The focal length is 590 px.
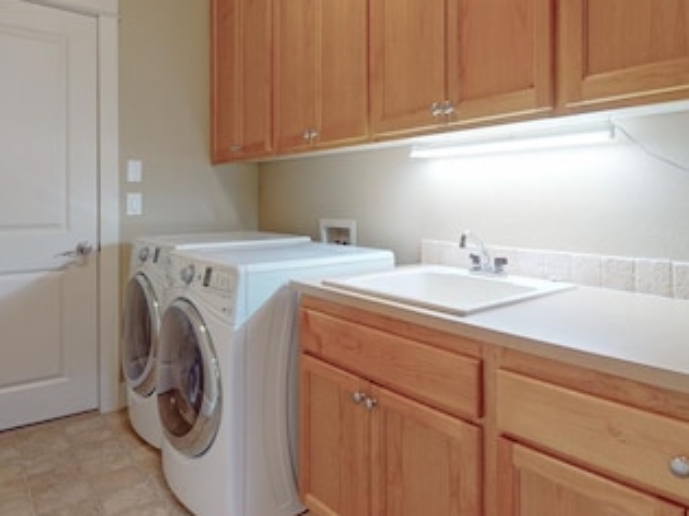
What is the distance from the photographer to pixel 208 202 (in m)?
3.50

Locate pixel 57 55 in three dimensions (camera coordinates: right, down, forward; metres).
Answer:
(-1.35, -0.96, 3.12)

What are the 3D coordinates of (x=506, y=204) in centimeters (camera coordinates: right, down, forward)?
(56, -18, 196)

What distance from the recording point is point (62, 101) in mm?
3128

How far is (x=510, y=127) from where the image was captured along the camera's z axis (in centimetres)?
168

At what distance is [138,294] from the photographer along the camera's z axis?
281 centimetres

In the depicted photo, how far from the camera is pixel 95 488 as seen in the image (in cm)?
238

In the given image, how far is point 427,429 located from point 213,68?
2636mm

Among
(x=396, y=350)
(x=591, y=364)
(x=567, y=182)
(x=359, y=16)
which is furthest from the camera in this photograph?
(x=359, y=16)

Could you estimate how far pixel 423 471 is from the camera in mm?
1421

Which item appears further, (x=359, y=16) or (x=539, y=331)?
(x=359, y=16)

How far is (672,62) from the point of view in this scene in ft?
3.89

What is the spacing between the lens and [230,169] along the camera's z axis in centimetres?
357

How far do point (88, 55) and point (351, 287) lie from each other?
2.23 m

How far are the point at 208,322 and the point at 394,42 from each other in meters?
1.11

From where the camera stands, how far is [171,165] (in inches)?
134

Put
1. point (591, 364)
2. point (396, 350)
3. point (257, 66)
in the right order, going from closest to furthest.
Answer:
point (591, 364) → point (396, 350) → point (257, 66)

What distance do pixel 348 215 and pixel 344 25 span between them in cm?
91

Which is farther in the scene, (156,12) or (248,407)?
(156,12)

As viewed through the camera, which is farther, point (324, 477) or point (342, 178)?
point (342, 178)

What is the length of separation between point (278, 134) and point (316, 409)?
1325mm

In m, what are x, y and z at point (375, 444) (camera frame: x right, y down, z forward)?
(0.09, 0.51, 1.58)

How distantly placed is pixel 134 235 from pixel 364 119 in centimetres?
173
